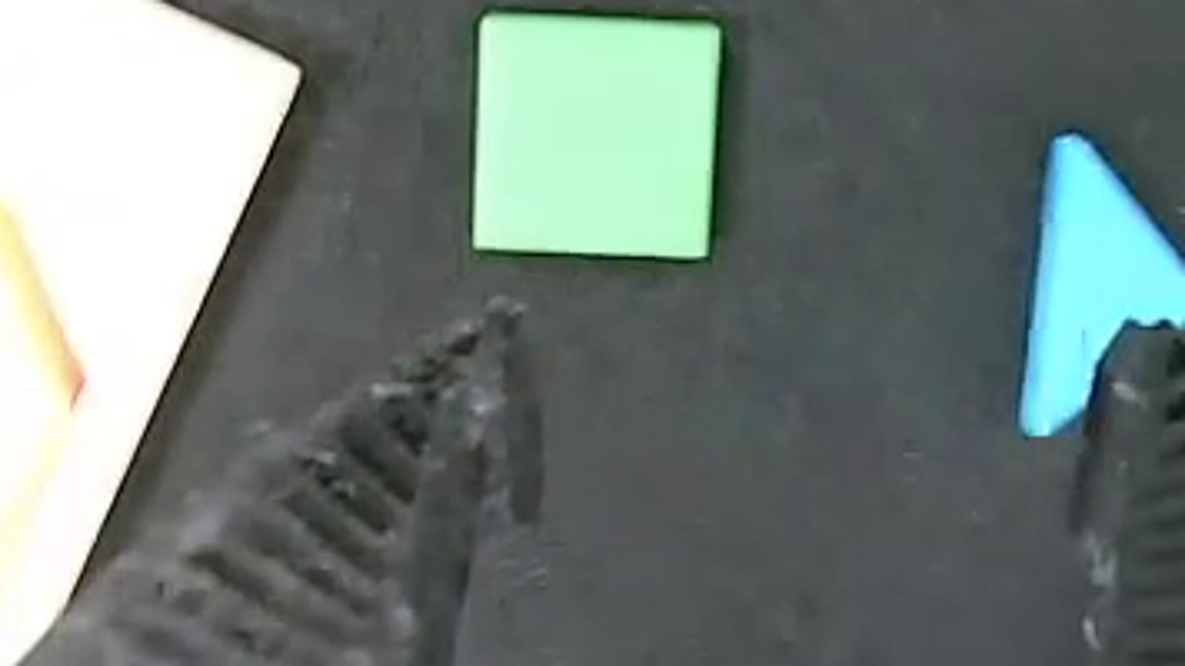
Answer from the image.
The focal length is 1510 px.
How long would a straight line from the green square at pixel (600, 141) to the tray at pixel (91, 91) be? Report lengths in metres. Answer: 0.08 m.
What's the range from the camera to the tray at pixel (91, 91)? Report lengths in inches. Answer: 9 in.
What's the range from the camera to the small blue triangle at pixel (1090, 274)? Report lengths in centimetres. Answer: 23 cm.
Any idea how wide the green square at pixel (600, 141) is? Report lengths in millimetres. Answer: 37 mm.
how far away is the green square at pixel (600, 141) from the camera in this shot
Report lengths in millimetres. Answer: 227 mm.
